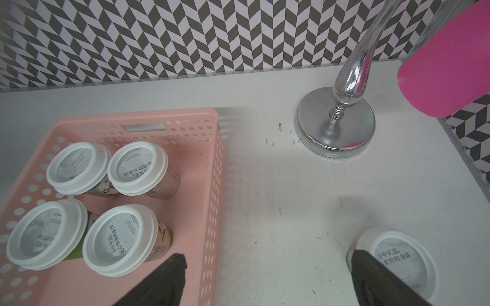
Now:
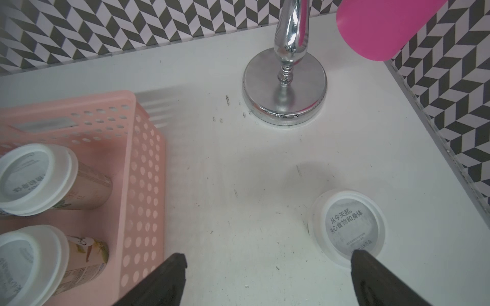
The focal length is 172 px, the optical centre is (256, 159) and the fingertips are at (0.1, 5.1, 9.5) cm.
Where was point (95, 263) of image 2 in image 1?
[165, 244]
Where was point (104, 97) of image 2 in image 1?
[195, 111]
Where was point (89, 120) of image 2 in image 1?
[175, 128]
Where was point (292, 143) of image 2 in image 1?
[336, 175]
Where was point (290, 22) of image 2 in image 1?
[351, 72]
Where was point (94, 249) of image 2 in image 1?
[166, 232]
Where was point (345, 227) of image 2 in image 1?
[392, 266]
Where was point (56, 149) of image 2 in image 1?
[157, 147]
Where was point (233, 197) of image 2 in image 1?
[278, 214]
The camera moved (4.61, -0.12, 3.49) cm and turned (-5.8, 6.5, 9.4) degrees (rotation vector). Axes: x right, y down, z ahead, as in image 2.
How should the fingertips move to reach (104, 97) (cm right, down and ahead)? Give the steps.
Same point in image 1: (195, 111)
Lens distortion: small
Corrected for the turn = (195, 111) rotated by (5.8, -6.5, -9.4) degrees = (160, 102)
Disparity in x = 160 - 104 = 56 px
Pixels from centre = 160 - 256 = -96 px
Depth = (focal length * move right - pixels from centre * move ahead) / disparity = (172 * 4.61 - (-96) * 3.49) / 56 = (792.92 - (-335.04)) / 56 = 1127.96 / 56 = 20.1 cm
Right of the camera ~ -17.9 cm
Down from the camera ~ -6.9 cm
From the fingertips = (right, down, depth) - fingertips = (-17.9, -6.9, 20.1) - (0.1, 5.1, 9.5) = (-18.0, -12.0, 10.6) cm
Between the fingers? no
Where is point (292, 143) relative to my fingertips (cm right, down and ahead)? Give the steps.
Same point in image 1: (336, 175)
Lens distortion: small
Corrected for the turn = (336, 175) rotated by (5.8, -6.5, -9.4) degrees = (313, 146)
Disparity in x = 313 - 292 = 21 px
Pixels from centre = 313 - 256 = 57 px
Depth = (focal length * move right - pixels from centre * move ahead) / disparity = (172 * 4.61 - 57 * 3.49) / 21 = (792.92 - 198.93) / 21 = 593.99 / 21 = 28.3 cm
Right of the camera ~ 5.9 cm
Down from the camera ~ -2.4 cm
From the fingertips = (right, down, depth) - fingertips = (5.9, -2.4, 28.3) - (0.1, 5.1, 9.5) = (5.8, -7.5, 18.8) cm
Between the fingers? no
